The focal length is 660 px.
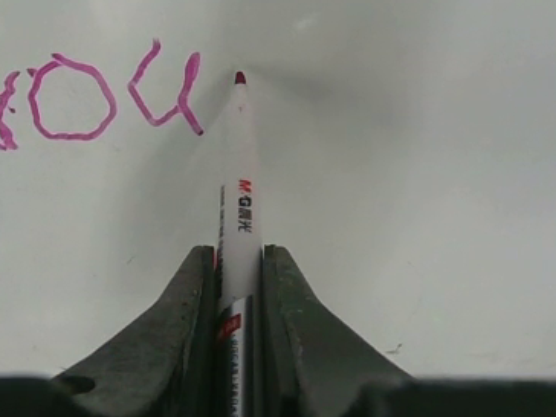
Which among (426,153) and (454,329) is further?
(454,329)

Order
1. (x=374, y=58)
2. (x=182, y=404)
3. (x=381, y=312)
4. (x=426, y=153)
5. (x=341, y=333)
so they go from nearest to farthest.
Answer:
1. (x=182, y=404)
2. (x=341, y=333)
3. (x=374, y=58)
4. (x=426, y=153)
5. (x=381, y=312)

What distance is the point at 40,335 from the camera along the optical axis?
260mm

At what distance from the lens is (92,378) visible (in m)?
0.077

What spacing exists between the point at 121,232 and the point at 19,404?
19.5cm

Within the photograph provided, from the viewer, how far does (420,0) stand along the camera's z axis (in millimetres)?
171

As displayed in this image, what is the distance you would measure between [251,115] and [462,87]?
6.0cm

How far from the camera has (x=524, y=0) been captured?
0.172 metres

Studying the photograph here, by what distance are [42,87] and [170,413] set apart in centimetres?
14.6

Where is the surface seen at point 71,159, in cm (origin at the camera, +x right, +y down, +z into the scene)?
(-6.5, -1.5, 20.4)

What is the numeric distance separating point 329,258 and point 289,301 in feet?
0.402

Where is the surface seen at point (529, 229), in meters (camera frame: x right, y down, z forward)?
(0.083, 0.007, 0.225)

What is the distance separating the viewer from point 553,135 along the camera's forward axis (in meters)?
0.200

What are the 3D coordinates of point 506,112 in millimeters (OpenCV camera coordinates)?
(66, -28, 194)

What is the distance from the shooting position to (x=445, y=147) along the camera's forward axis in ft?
0.662

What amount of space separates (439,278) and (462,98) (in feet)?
0.245

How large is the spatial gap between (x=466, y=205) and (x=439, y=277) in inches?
1.31

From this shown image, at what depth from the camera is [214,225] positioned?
0.222 metres

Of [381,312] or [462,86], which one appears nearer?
[462,86]

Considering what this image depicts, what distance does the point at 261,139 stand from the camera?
7.80 inches

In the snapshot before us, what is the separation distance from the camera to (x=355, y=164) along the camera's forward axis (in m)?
0.205

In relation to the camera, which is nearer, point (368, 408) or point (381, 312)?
point (368, 408)

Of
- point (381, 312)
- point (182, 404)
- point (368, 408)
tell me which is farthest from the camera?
point (381, 312)
